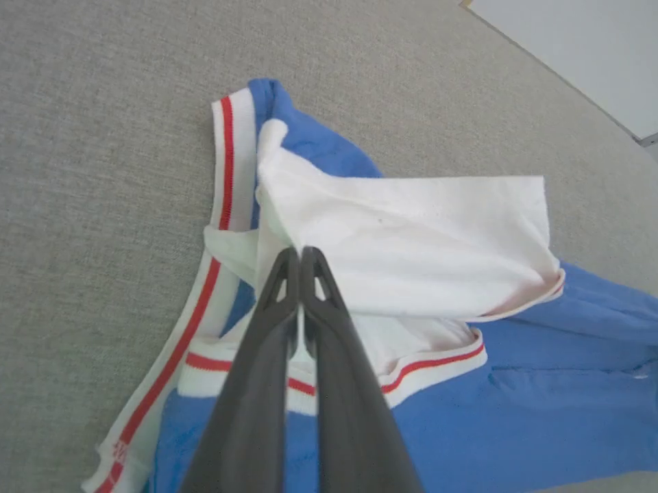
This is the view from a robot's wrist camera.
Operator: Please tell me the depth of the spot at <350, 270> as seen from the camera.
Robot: ~14.2 cm
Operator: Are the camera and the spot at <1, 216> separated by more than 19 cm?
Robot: No
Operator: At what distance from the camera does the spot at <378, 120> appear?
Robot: ~21.4 cm
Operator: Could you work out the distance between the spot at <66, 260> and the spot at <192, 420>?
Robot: ~7.7 cm
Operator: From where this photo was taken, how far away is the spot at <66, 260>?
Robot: ~11.7 cm
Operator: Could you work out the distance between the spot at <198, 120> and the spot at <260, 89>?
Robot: ~3.3 cm
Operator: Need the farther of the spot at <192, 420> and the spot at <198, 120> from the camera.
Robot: The spot at <198, 120>
